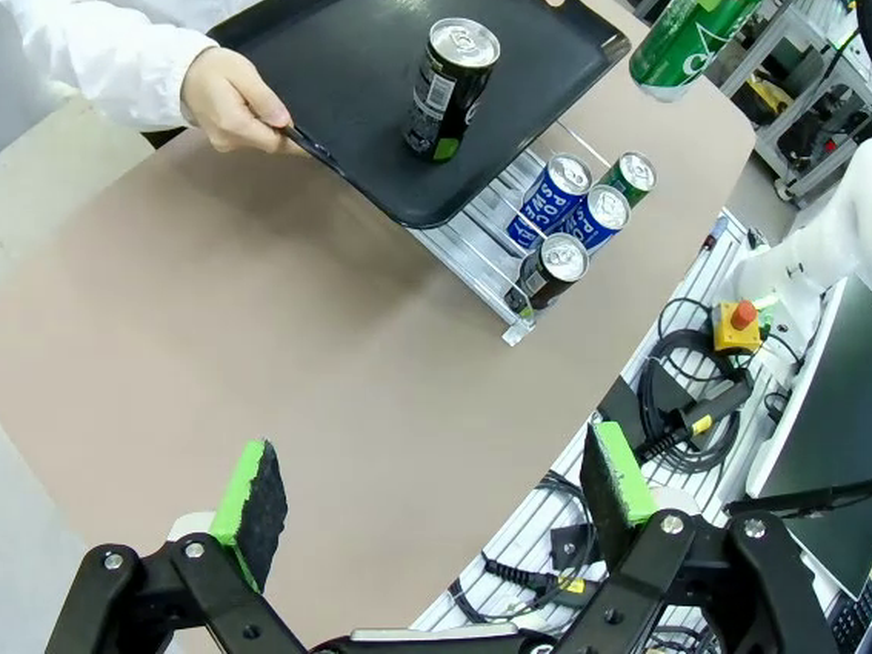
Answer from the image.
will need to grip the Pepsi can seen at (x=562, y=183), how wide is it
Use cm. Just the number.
4.6
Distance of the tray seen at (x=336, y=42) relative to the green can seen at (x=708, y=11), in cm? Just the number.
38.9
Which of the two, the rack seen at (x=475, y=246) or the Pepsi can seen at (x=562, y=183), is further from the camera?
rack
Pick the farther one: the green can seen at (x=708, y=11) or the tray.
tray
